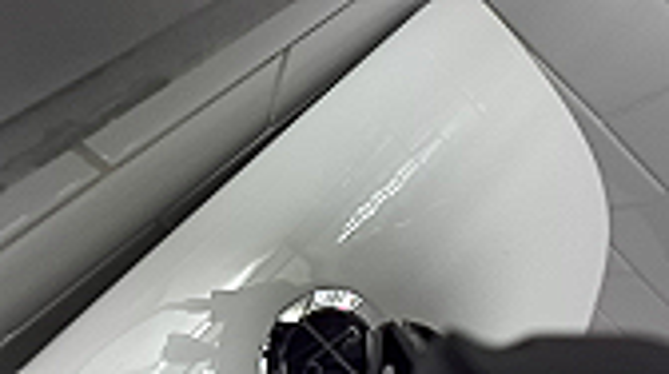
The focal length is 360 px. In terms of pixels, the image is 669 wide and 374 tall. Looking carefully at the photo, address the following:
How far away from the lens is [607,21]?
0.238m

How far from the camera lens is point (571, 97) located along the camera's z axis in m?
0.284

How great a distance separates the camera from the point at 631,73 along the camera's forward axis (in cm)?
24.6

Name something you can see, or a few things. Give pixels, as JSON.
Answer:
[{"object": "flush button", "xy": [324, 340]}]

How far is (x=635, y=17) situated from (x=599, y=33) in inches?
0.80

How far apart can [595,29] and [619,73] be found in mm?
36

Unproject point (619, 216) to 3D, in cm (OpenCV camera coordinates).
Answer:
(26.2, 1.8, 32.0)

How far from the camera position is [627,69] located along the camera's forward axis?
24.6 centimetres

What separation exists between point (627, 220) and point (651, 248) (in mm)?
34

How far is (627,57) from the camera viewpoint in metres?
0.242

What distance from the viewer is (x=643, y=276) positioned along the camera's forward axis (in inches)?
13.56

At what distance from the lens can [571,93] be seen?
28.3 cm

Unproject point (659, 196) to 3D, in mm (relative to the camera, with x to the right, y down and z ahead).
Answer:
(264, 0, 284)

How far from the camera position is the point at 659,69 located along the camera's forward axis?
234mm

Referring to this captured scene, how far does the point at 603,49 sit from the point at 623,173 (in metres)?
0.107
